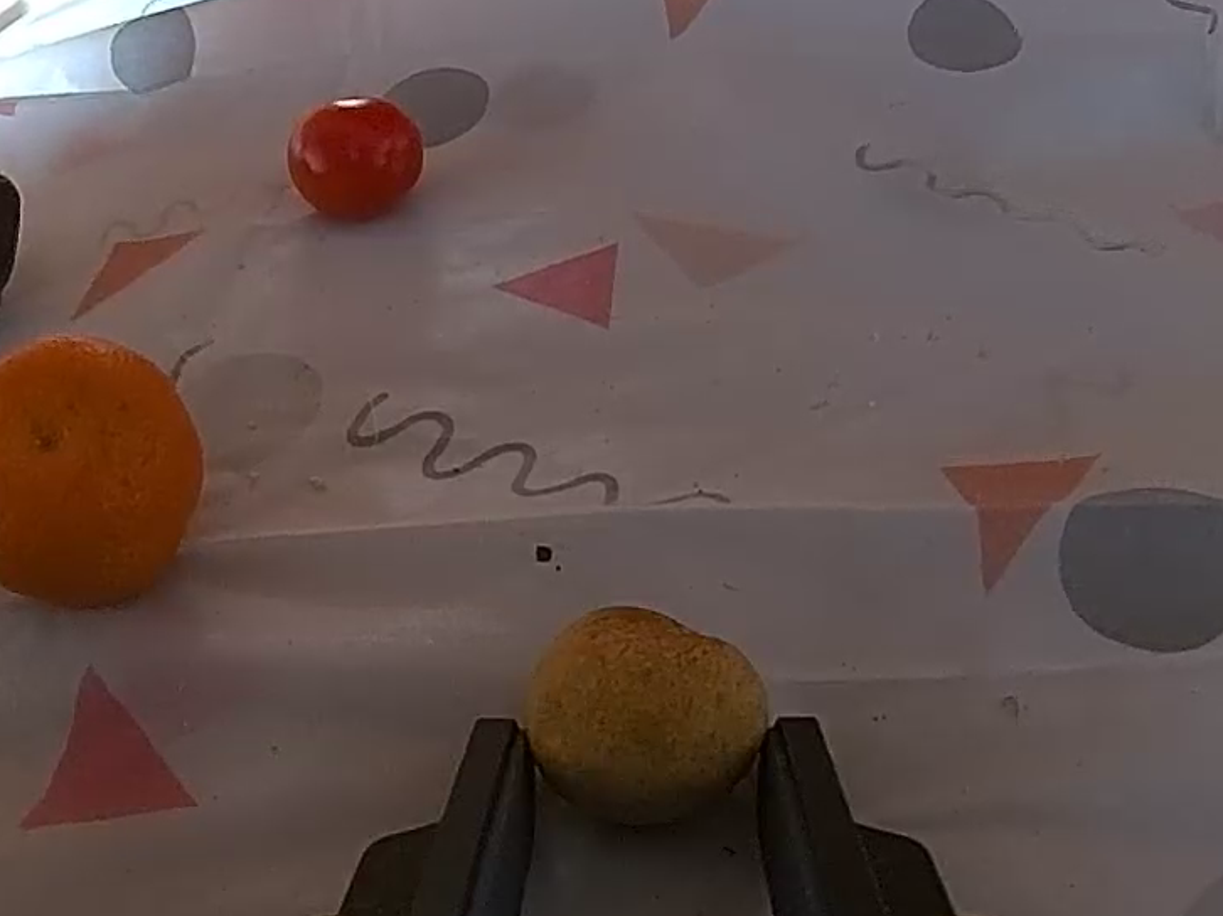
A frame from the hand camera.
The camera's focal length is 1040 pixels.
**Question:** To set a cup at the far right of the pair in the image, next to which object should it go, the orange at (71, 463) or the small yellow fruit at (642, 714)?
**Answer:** the small yellow fruit

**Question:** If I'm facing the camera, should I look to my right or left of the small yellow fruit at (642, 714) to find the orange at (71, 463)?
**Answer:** right

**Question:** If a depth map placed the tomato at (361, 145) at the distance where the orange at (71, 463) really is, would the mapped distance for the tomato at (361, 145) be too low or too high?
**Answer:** too low

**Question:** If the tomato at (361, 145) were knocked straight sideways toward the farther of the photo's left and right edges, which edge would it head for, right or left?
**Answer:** right

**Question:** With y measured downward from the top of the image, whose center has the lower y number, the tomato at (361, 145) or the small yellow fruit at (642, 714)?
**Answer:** the tomato

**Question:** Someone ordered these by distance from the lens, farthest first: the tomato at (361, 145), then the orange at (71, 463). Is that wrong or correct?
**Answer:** correct

